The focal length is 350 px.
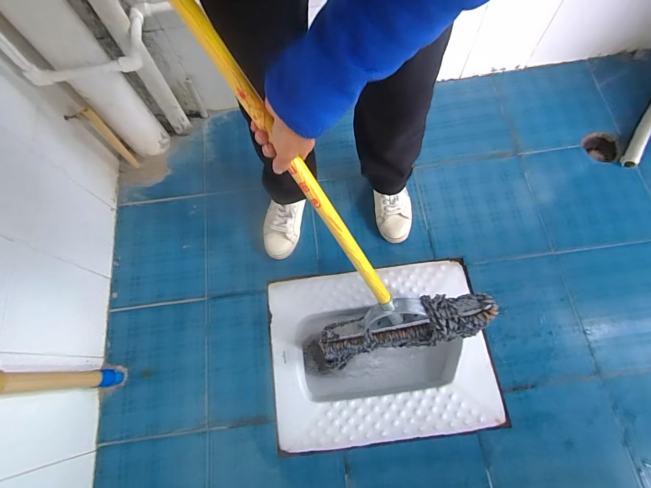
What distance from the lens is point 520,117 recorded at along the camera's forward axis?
1075 millimetres

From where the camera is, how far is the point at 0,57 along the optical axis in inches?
25.87

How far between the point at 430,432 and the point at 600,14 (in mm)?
1193

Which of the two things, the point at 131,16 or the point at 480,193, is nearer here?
the point at 131,16

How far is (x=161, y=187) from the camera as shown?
1020mm

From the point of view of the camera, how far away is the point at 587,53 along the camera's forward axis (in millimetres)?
1075

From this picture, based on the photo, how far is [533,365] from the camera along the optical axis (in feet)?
2.77

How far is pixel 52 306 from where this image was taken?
0.73 metres

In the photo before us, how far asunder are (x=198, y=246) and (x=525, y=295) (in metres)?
0.89

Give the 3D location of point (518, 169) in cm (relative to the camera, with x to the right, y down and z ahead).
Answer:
(55.7, -21.4, 99.9)

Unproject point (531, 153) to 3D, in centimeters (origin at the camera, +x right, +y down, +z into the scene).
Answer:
(60.2, -26.4, 101.1)

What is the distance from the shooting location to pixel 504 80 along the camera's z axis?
3.645ft

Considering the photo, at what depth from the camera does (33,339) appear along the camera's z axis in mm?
675

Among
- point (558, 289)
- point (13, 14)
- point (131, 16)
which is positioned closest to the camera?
point (13, 14)

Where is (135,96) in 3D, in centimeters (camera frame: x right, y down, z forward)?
(-47.8, -37.1, 87.0)

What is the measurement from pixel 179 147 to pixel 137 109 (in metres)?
0.17

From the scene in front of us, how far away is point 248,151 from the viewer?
102.2 cm

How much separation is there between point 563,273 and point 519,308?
14.5 cm

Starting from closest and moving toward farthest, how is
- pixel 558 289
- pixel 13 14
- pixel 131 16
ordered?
1. pixel 13 14
2. pixel 131 16
3. pixel 558 289

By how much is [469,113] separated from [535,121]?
196mm

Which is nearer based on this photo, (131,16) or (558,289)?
(131,16)

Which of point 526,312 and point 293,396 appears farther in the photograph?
point 526,312

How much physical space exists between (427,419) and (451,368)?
0.13 metres
